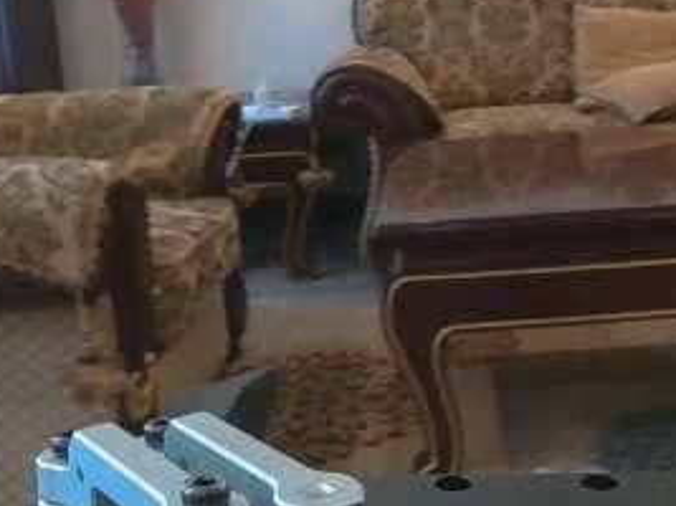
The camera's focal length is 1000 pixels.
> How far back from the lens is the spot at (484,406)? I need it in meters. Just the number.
2.17
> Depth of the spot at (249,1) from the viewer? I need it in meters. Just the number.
3.72
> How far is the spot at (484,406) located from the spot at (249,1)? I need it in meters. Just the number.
2.11
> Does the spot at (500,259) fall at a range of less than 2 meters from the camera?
Yes
